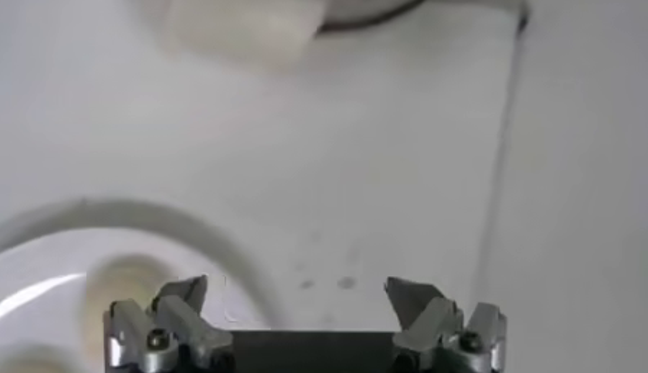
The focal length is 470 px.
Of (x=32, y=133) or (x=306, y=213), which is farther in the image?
(x=306, y=213)

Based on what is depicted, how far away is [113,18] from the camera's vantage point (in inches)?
15.80

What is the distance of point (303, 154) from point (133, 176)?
15.9cm

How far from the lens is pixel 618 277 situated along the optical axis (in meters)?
0.573

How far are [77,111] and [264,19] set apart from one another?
233mm

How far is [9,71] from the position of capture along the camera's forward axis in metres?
0.372

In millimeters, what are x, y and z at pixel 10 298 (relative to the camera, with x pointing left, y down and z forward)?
(253, 91, 357)

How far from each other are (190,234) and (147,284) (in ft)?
0.189

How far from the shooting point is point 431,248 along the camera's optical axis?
1.634 feet

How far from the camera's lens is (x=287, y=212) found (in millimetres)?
450

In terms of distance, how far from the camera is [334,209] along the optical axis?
0.466m

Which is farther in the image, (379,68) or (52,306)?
(379,68)

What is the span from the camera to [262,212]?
443 millimetres

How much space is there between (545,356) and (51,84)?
0.567 metres

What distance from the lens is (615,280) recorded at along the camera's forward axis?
0.571 metres

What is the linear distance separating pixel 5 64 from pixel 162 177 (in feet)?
0.536

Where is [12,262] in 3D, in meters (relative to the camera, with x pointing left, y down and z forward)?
(0.247, 0.061, 0.351)

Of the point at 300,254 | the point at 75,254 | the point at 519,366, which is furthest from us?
the point at 519,366

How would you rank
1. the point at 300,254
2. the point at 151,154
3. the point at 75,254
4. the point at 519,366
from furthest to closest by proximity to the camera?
1. the point at 519,366
2. the point at 300,254
3. the point at 151,154
4. the point at 75,254

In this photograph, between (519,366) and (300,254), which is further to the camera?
(519,366)

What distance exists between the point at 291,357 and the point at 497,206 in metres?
0.420

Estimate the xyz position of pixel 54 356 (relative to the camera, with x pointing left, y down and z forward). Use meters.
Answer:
(0.224, 0.141, 0.372)

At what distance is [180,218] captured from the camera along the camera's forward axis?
16.43 inches
